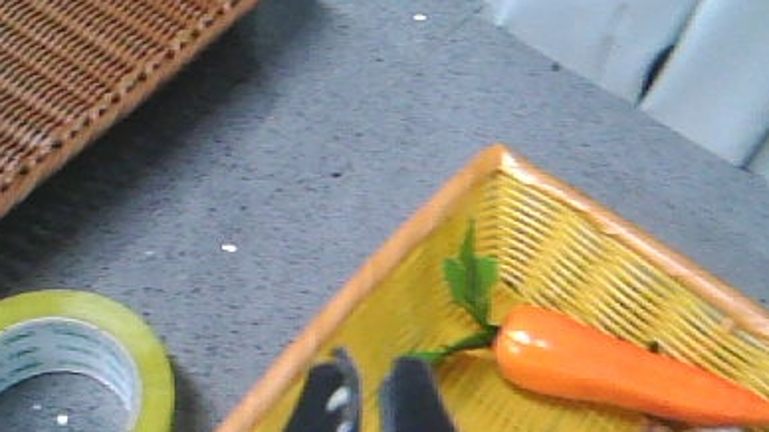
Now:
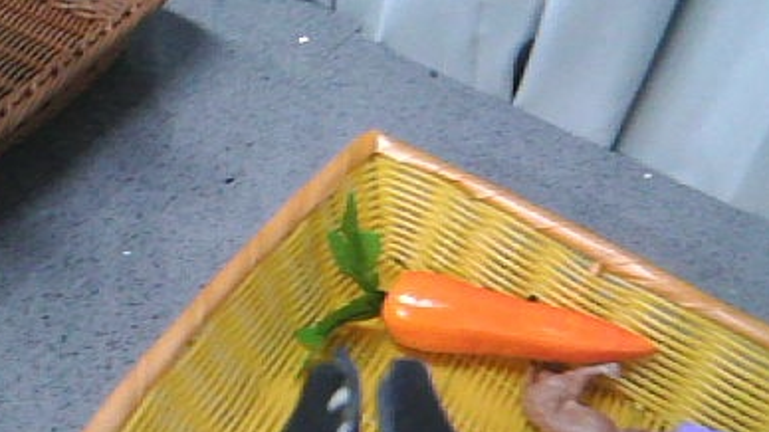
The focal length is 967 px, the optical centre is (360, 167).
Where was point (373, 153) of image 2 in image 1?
[496, 170]
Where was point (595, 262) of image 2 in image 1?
[728, 318]
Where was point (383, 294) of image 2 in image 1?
[496, 329]
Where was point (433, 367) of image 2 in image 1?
[540, 406]
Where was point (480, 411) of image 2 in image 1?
out of view
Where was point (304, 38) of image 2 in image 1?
[420, 16]
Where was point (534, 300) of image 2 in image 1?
[656, 349]
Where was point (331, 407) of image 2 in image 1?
on the gripper
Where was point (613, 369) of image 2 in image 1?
out of view
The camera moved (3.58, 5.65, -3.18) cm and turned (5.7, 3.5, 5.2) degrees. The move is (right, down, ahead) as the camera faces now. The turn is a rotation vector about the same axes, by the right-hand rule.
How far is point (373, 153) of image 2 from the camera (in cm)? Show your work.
Match in image 1: (496, 170)
Lens distortion: small
Corrected for the turn = (496, 170) rotated by (-5.7, -3.5, -5.2) degrees = (441, 256)
Shift in y = 256 - 153 = 103 px
Pixels from centre = 256 - 167 = 89 px
Depth = (focal length × move down - pixels from centre × move ahead) / shift = (967 × 5.65 - 89 × (-3.18)) / 103 = (5463.55 - (-283.02)) / 103 = 5746.57 / 103 = 55.8 cm
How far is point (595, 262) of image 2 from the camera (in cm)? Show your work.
Match in image 1: (728, 318)
Lens distortion: small
Corrected for the turn = (728, 318) rotated by (-5.7, -3.5, -5.2) degrees = (684, 382)
Shift in y = 382 - 262 = 120 px
Pixels from centre = 382 - 167 = 215 px
Depth = (focal length × move down - pixels from centre × move ahead) / shift = (967 × 5.65 - 215 × (-3.18)) / 120 = (5463.55 - (-683.7)) / 120 = 6147.25 / 120 = 51.2 cm
